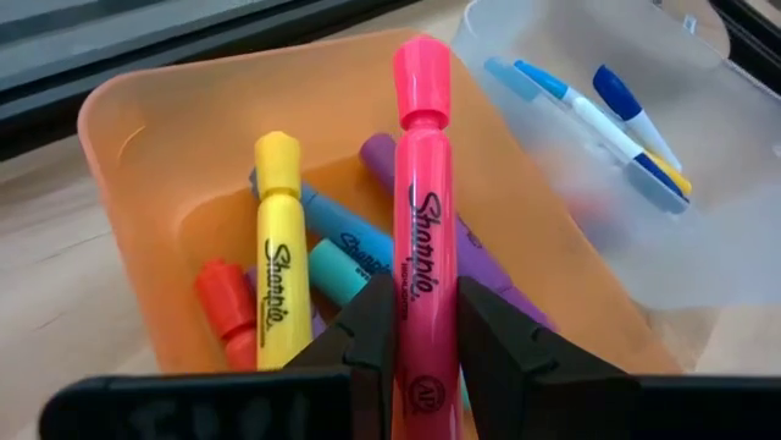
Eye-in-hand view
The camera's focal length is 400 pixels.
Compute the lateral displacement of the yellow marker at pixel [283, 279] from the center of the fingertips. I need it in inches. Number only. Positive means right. -1.8
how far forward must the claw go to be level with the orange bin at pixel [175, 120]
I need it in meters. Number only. 0.041
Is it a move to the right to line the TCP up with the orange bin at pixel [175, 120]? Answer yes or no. No.
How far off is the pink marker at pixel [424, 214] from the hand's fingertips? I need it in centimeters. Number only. 2.3
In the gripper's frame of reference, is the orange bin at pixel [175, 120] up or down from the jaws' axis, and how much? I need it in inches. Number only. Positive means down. -1.7
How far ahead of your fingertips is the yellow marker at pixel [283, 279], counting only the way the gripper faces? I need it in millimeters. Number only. 18
